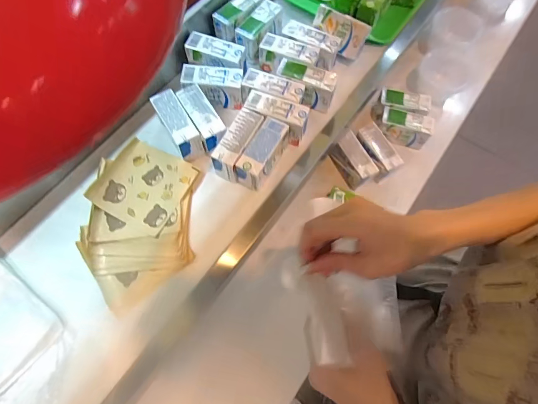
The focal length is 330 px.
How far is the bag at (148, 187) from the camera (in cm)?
56.0
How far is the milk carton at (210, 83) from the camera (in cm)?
61.8
